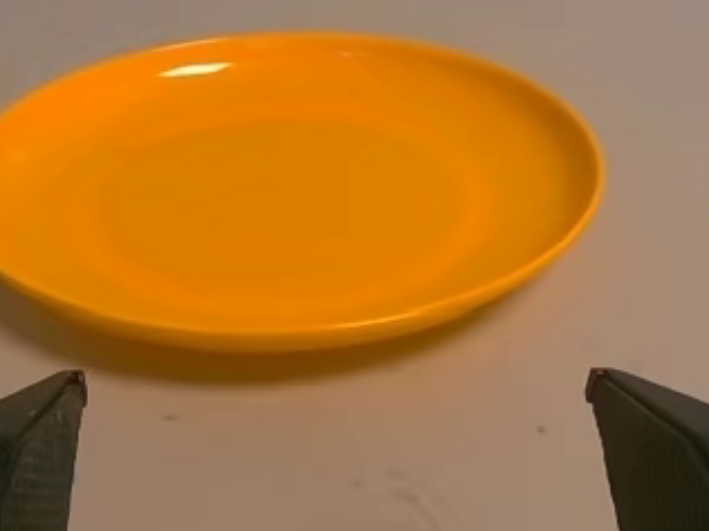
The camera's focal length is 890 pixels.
> What is the distance between the camera and the spot at <382, 435>? Give it in mm.
about 204 mm
> How far is the spot at <654, 321> from where the picture was taken? Give it in mm.
about 248 mm
> how far between the spot at <678, 12> and the spot at <458, 68>
Give it in mm.
about 174 mm
> Find the distance between the spot at <458, 68> and the camera. Give it in mm.
about 325 mm
> The spot at <77, 361> — depth? Give it in mm.
about 220 mm
